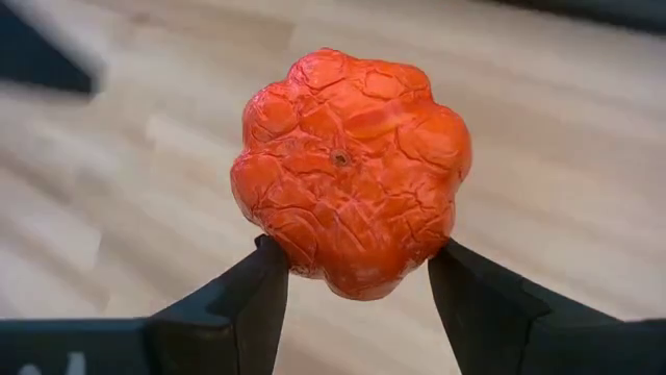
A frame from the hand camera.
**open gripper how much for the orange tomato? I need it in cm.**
around 6.0 centimeters

